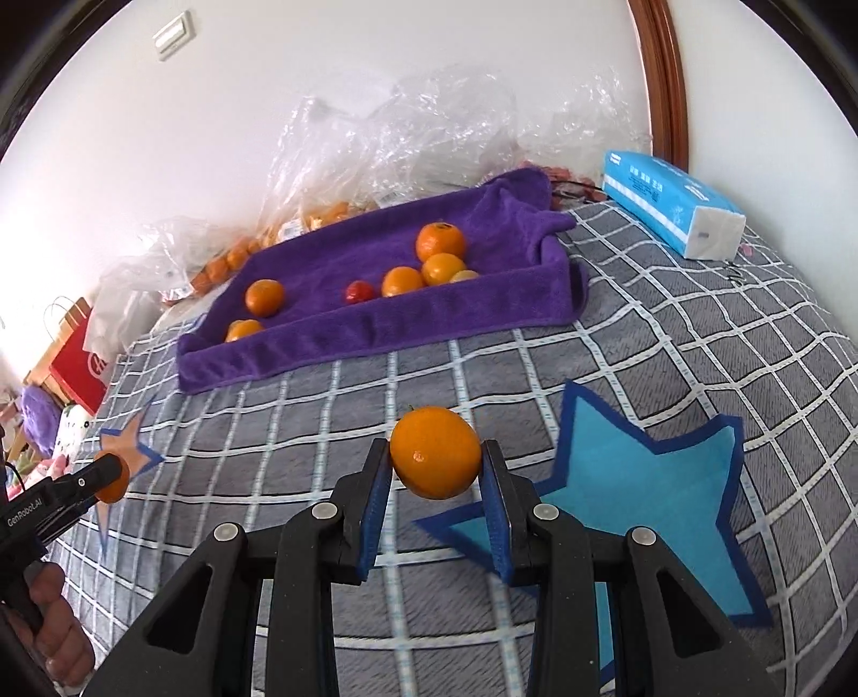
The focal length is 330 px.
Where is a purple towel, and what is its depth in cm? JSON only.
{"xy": [397, 321], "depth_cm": 21.2}
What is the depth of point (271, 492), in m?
0.164
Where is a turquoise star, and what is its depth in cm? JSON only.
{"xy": [633, 509], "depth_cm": 11.4}
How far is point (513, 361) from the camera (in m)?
0.193
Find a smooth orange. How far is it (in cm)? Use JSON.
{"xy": [436, 452], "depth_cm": 10.3}
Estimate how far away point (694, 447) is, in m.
0.120
